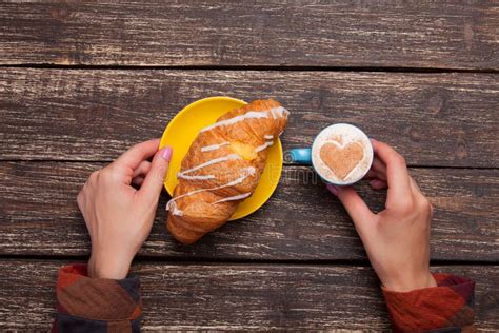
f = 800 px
I need to know if the croissant at (223, 169) is closer than 2000 mm to the camera.
A) No
B) Yes
B

I want to know how far the yellow plate at (190, 133) is from the camera.
A) 1469 mm
B) 841 mm
C) 2565 mm
D) 482 mm
B

Tell me the distance from the viewpoint to the coffee in cup at (338, 154).
A) 490 mm
B) 299 mm
C) 802 mm
D) 1315 mm
C

